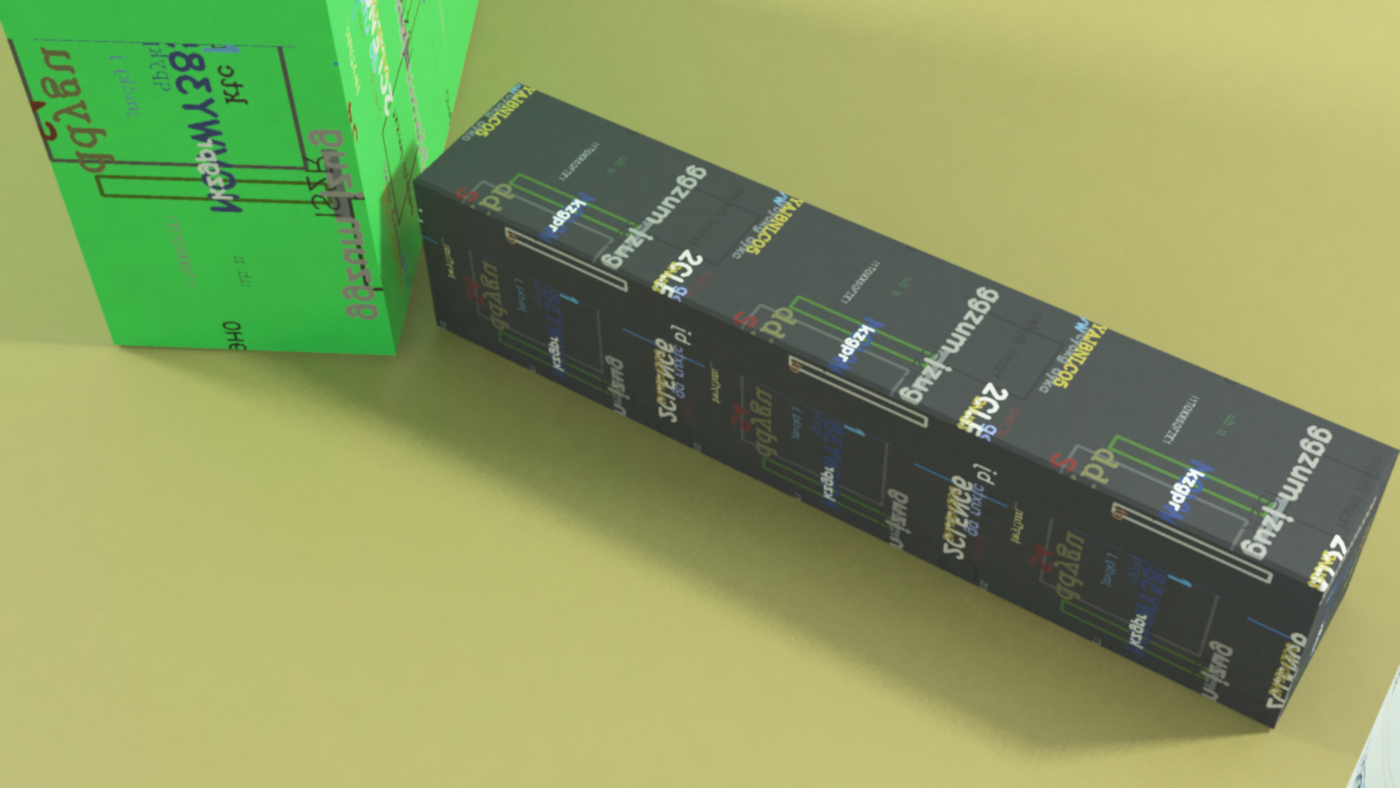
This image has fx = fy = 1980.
From the lens, the box seen at (907,396) is about 364 millimeters away.
From the lens, the spot at (859,246) is about 391 millimeters away.
From the lens, the spot at (1136,502) is about 347 millimeters away.
From the lens, the spot at (904,757) is about 365 millimeters away.
From the lens, the spot at (418,86) is about 447 millimeters away.
From the lens, the spot at (649,304) is about 389 millimeters away.
